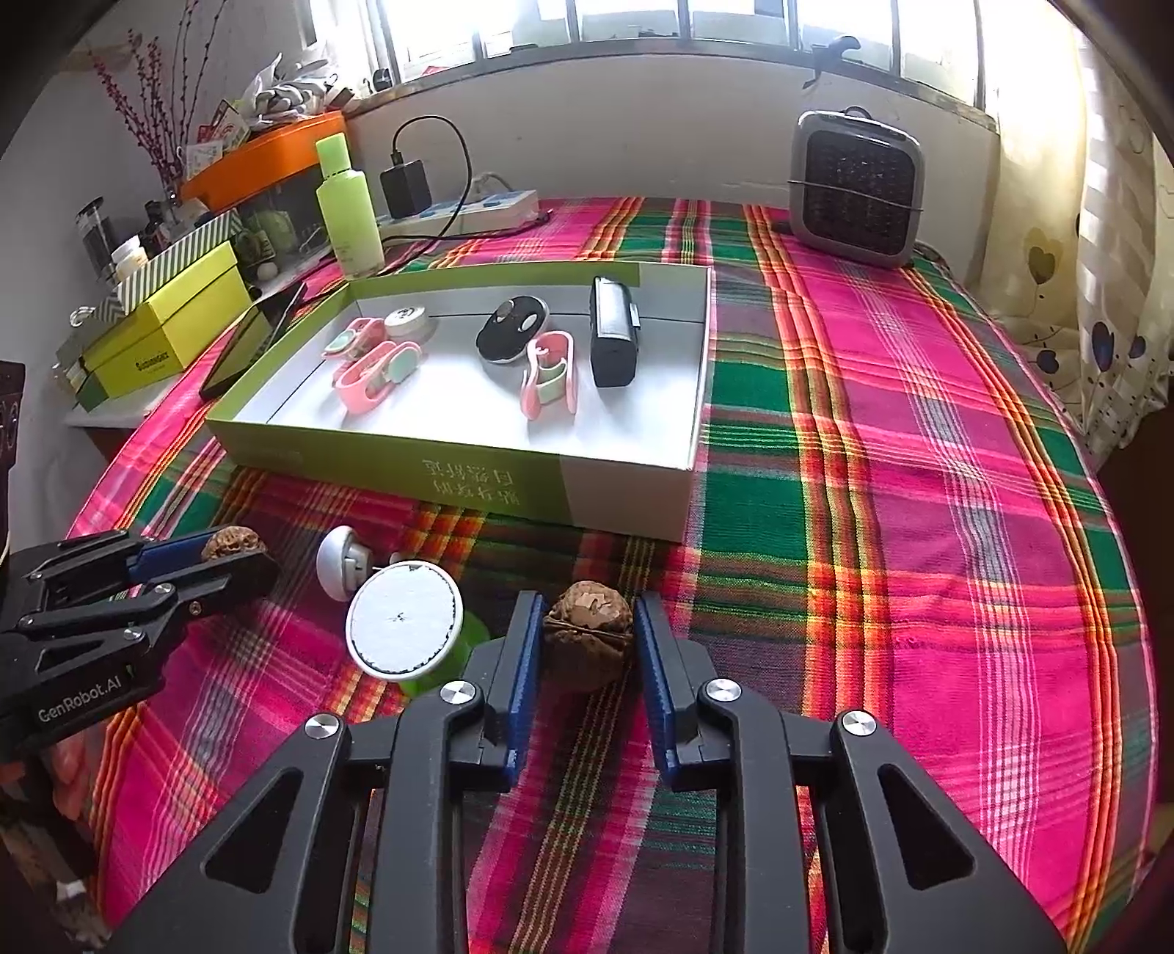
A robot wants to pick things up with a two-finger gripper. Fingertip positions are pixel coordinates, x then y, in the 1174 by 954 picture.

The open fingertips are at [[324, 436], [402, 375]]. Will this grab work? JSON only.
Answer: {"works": false, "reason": "finger_hits_object"}

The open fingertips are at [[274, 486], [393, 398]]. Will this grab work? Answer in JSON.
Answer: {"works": false, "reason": "slips"}

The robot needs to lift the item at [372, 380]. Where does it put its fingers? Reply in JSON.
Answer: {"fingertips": [[327, 423], [440, 349]]}

